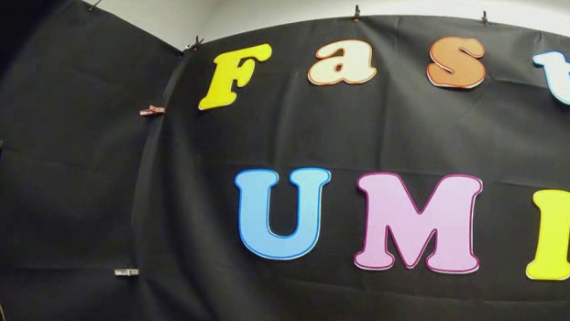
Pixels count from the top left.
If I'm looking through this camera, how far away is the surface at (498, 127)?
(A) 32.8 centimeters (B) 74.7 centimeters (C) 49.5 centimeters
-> (B)
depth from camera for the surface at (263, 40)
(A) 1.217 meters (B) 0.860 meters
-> (A)
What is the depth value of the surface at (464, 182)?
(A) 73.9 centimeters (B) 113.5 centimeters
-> (A)
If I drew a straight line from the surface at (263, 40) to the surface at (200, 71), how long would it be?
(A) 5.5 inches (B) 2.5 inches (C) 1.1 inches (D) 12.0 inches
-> (D)
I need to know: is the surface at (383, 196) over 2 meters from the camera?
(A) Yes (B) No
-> (B)
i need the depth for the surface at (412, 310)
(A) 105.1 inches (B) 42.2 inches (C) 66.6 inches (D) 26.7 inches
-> (D)
